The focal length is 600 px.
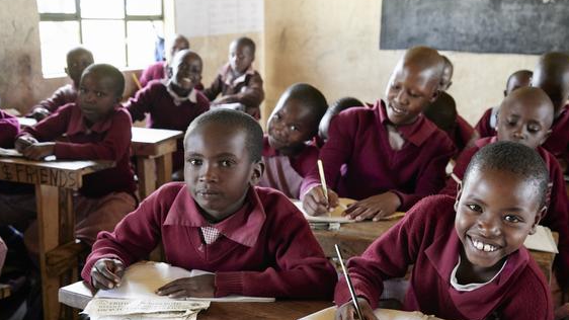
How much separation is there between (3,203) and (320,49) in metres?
4.86

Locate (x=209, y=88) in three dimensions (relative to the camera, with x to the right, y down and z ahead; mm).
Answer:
(-694, -657, 5528)

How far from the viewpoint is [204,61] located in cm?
611

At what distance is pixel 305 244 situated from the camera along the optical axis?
1.44 m

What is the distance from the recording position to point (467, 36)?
20.7 ft

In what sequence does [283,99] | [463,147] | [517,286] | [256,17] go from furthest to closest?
1. [256,17]
2. [463,147]
3. [283,99]
4. [517,286]

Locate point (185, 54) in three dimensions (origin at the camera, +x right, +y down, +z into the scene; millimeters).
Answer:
(-679, -728, 4136)

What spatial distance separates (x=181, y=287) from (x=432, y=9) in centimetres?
574

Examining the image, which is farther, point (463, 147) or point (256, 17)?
point (256, 17)

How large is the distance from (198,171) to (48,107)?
271 cm

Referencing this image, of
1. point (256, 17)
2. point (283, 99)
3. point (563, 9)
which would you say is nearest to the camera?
point (283, 99)

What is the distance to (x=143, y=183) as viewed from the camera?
3317 mm

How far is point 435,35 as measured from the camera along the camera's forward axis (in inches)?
255

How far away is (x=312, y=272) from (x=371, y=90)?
19.0 ft

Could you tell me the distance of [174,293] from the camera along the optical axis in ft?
4.28

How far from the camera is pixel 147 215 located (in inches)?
61.1

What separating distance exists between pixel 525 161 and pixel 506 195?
9 cm

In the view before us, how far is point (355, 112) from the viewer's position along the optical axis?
2.41m

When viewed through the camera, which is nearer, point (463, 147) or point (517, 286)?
point (517, 286)

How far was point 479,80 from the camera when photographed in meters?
6.36

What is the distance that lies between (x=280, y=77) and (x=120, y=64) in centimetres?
257

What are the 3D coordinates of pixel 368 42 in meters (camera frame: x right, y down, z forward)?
(0.97, -1.36, 6.91)
